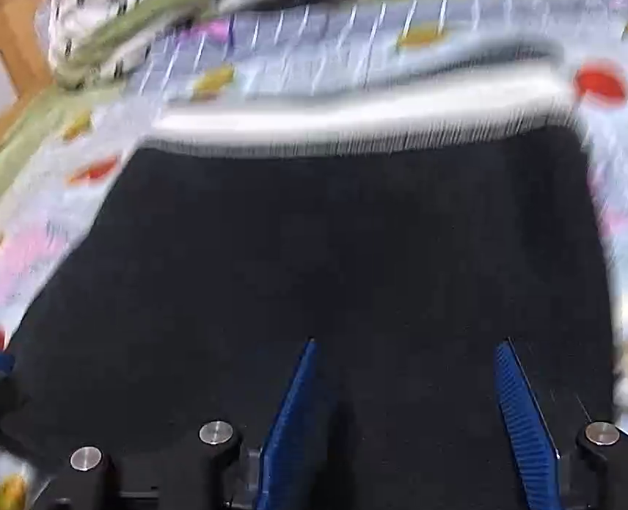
**Can you tell how far the spot at pixel [334, 128] is from the camera?**
24.8cm.

**Please tell me the depth of the spot at pixel [86, 334] as seen from the camera.**
23.0cm.

**What's the depth of the spot at pixel [271, 37] in this frame?**
60.6cm.

**From the camera, how far is the spot at pixel [422, 456]?**
12.7cm.

**Is it the spot at pixel [229, 343] or the spot at pixel [386, 92] that's farther from the camera?**
The spot at pixel [386, 92].

**From where this photo was taken, how far away is the spot at pixel [497, 28]?**
39.6cm.

